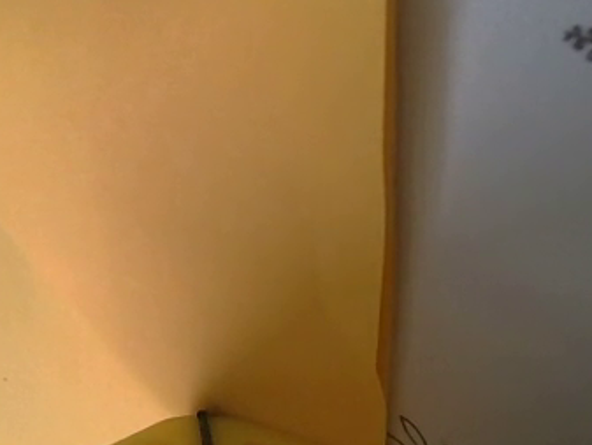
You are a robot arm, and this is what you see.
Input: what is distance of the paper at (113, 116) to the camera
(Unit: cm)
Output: Roughly 7.3 cm
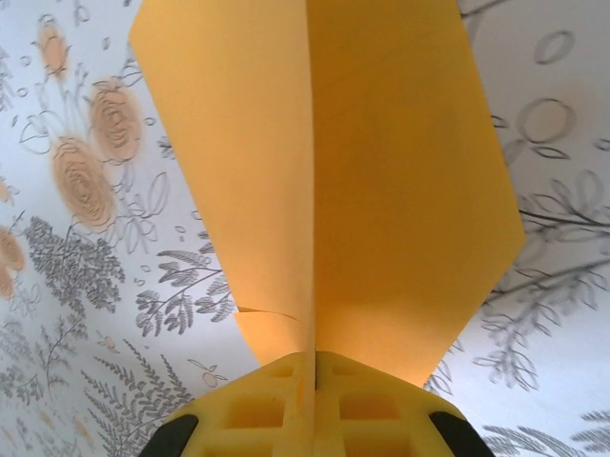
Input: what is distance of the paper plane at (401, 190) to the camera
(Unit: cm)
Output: Roughly 9.5 cm
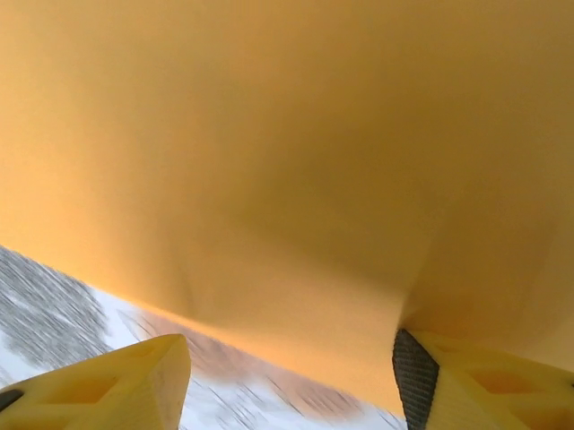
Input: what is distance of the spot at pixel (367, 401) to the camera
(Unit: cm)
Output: Roughly 10.8 cm
